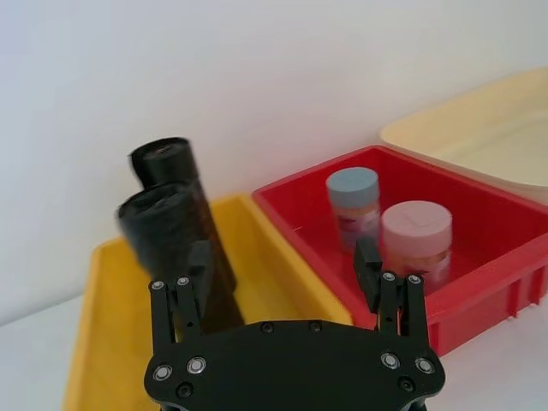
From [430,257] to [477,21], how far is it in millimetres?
405

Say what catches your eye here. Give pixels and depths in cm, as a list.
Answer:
- labelled roll (162, 160): 27.0 cm
- yellow bin (85, 325): 26.7 cm

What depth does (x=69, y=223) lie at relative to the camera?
1.227ft

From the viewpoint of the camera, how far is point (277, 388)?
0.10 meters

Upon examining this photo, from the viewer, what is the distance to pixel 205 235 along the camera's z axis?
20.8 centimetres

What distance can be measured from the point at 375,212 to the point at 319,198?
0.317 ft

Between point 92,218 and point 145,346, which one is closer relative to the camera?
point 145,346

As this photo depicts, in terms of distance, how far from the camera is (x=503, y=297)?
23.4 cm

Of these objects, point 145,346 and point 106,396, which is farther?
point 145,346

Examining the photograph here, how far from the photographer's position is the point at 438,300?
202 mm

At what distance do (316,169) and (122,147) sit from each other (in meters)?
0.22

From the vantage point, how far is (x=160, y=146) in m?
0.29

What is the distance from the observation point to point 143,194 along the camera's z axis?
20.9 centimetres

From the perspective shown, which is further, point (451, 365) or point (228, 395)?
point (451, 365)

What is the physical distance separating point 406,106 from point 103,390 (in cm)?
48.2

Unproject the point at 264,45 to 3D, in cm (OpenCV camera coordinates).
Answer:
(-1.0, -17.7, 36.8)

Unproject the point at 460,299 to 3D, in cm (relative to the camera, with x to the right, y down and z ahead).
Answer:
(11.2, 5.5, 20.0)

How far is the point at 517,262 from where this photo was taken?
214 millimetres
